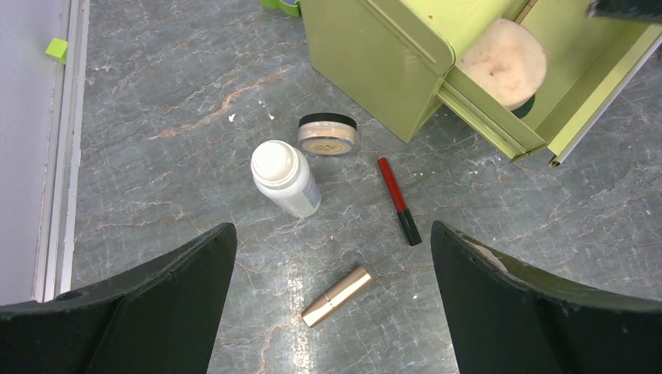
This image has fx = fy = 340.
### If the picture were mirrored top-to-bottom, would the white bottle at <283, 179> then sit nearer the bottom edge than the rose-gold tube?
yes

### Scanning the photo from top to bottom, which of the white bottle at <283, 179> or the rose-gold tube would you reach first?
the white bottle

